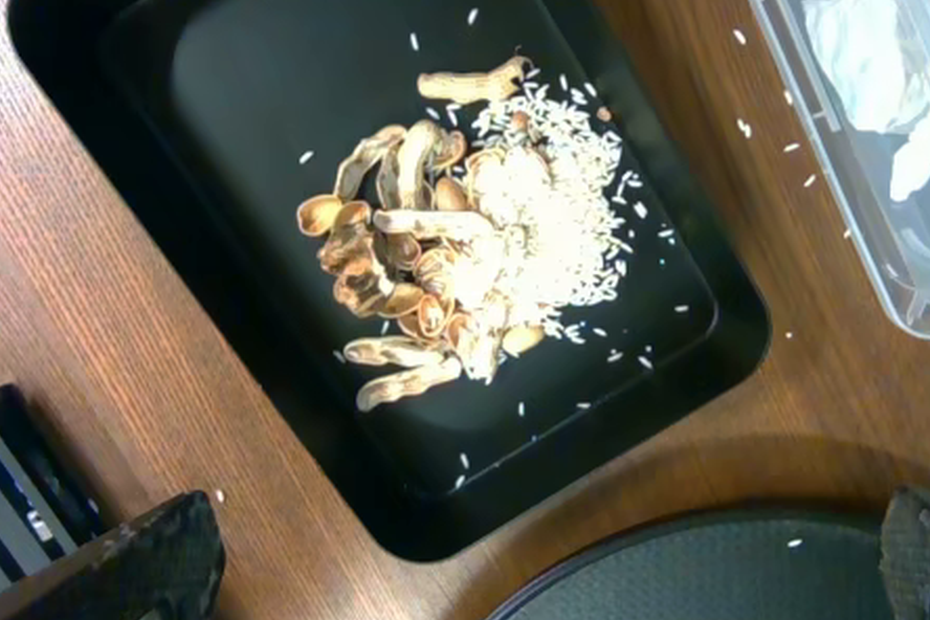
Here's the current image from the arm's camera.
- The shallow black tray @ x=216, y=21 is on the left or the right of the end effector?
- left
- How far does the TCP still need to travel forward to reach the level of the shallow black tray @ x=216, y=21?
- 0.232 meters
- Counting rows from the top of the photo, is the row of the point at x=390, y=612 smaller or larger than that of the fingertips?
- larger
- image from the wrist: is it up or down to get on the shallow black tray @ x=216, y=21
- up
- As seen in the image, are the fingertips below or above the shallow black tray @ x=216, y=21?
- below
